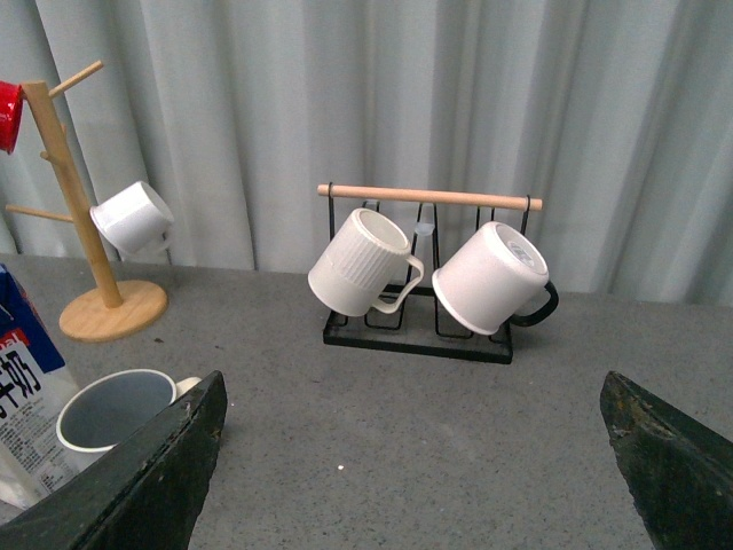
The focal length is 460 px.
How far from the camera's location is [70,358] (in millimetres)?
540

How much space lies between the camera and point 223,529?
14.18 inches

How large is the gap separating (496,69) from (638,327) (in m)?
0.378

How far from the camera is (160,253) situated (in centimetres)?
73.5

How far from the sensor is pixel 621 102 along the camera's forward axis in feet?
1.779

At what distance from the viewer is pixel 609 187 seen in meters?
0.591

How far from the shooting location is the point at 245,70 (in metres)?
0.571

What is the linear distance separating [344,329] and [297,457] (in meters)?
0.192

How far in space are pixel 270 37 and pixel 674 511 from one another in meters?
0.589

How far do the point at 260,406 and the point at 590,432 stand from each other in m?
0.330

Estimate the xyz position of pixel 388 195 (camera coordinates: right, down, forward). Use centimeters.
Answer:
(2.5, -9.7, 52.1)

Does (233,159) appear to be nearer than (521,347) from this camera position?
No

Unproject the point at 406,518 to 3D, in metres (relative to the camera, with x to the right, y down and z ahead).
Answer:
(0.031, 0.193, 0.368)

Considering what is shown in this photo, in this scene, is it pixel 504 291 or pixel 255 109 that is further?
pixel 255 109

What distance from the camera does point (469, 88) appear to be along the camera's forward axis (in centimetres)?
58.1

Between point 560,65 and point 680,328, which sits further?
point 680,328

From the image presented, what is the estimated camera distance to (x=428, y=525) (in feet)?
1.190

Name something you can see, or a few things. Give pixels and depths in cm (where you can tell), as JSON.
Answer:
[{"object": "ribbed white mug", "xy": [361, 267], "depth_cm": 47.9}, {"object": "cup", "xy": [116, 410], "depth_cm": 37.6}, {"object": "black wire rack", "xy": [418, 332]}]
